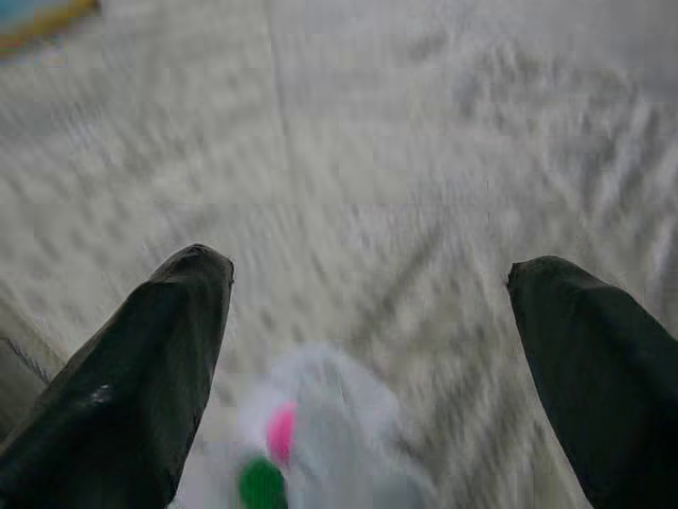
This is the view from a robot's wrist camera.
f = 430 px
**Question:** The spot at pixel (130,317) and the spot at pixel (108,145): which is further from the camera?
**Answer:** the spot at pixel (108,145)

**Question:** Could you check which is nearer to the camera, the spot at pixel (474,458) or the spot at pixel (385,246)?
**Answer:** the spot at pixel (474,458)

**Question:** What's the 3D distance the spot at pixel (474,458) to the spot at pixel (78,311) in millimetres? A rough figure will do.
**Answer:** about 178 millimeters

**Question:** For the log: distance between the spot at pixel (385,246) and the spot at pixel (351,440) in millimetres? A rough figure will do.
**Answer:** about 107 millimeters

